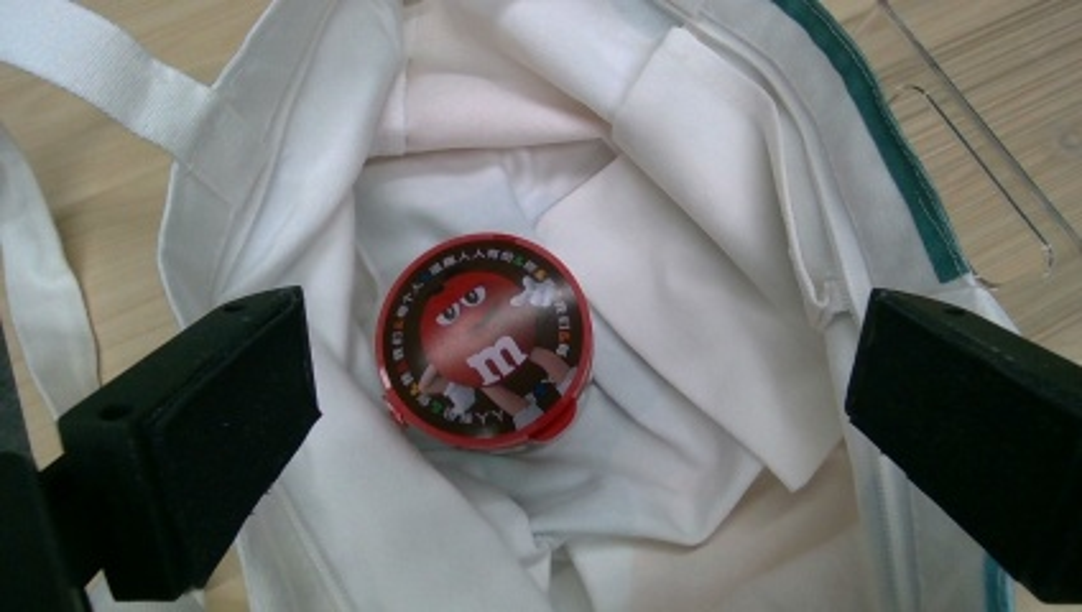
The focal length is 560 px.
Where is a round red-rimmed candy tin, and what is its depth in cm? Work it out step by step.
Location: (486, 335)
Edge pixels: (378, 342), (590, 342)
Size in the image = 590 − 378 = 212 px
True size ≈ 6.3 cm
Distance = focal length × true size / size in the image = 560 × 6.3 / 212 = 16.6 cm
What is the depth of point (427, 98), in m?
0.236
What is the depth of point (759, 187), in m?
0.223
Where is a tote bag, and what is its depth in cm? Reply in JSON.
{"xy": [662, 136], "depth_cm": 22.2}
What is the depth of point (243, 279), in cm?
18.1
